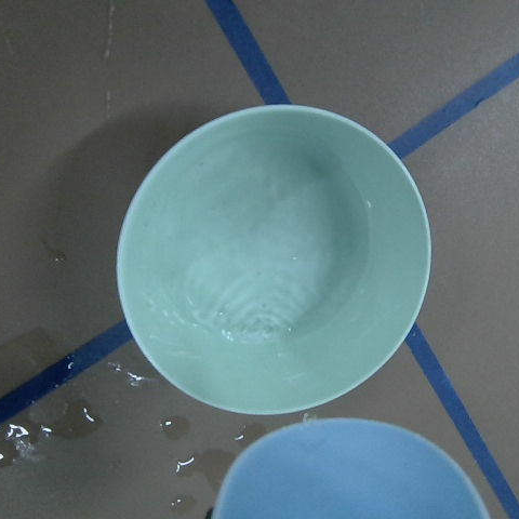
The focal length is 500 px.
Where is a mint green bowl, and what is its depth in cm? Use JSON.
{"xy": [275, 242], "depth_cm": 22.5}
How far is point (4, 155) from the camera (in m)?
0.197
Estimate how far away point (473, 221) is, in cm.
25.1
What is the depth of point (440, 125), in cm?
23.4
